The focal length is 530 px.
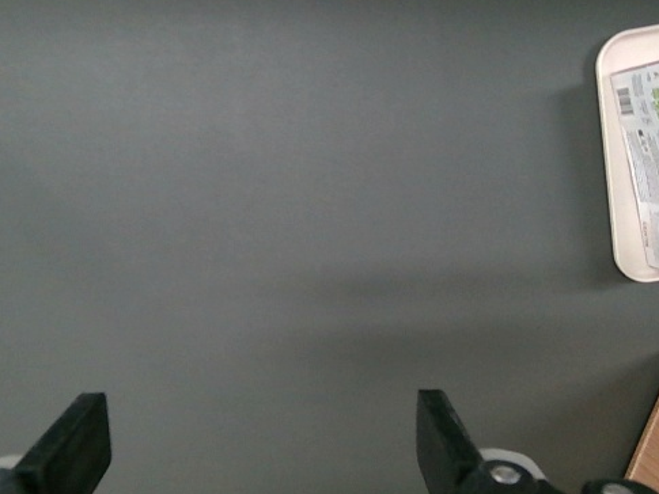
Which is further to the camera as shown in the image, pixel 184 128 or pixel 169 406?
pixel 169 406

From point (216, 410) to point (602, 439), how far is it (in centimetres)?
44.0

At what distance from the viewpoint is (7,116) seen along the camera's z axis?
21.06 inches

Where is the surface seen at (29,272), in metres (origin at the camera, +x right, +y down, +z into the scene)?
(-0.333, 0.028, 0.563)

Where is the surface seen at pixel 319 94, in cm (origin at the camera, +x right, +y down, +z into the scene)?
(-1.1, -16.1, 54.8)

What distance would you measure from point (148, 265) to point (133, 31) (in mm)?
248

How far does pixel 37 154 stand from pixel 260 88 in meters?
0.250

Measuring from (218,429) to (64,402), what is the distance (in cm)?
17.8

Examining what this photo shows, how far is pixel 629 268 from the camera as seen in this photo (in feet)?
1.947

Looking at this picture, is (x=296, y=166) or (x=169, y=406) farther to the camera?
(x=169, y=406)

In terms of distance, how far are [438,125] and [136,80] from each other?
0.322 meters

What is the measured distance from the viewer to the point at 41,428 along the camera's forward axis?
593 millimetres

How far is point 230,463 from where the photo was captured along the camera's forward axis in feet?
2.000

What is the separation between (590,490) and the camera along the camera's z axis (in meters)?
0.103

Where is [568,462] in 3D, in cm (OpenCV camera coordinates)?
(27.3, 24.6, 62.9)

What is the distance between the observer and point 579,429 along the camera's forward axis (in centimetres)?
62.3

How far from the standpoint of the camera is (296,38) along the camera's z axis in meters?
0.537

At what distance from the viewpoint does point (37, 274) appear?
0.564 meters

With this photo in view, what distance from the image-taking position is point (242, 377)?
59.4 centimetres

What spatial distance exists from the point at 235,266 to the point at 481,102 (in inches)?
12.40
